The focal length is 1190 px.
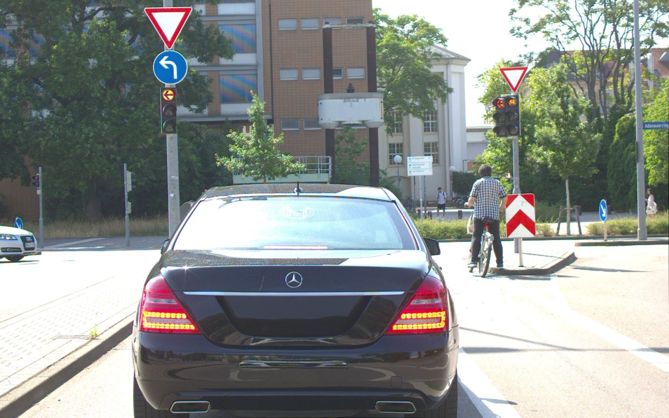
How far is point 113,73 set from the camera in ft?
193

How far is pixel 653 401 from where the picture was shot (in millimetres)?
8561

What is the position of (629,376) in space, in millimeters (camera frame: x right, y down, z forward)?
(2412, 1387, 9697)

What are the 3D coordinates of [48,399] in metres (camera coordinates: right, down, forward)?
(-1.97, 1.35, 8.30)

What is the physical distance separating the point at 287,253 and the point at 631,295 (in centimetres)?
1122

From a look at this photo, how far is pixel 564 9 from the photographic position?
75.8 m

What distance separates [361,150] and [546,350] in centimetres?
6414

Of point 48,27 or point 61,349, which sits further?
point 48,27

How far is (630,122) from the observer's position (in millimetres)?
69334

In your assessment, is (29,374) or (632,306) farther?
(632,306)

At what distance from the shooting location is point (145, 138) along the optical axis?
195 feet

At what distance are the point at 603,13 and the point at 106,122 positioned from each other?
1417 inches

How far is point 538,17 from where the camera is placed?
251 feet

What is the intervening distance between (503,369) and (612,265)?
43.0 feet

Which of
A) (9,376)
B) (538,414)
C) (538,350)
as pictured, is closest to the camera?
(538,414)

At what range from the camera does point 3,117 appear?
5645cm

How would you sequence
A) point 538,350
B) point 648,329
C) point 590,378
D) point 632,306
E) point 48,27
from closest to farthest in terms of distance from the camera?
point 590,378
point 538,350
point 648,329
point 632,306
point 48,27

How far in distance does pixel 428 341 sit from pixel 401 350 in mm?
147

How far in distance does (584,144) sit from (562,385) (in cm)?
3757

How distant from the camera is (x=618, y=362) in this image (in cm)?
1041

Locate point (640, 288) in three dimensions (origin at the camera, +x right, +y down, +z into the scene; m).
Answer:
(4.61, 1.24, 17.86)

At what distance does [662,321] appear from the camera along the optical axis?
13621 millimetres

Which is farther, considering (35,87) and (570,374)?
(35,87)
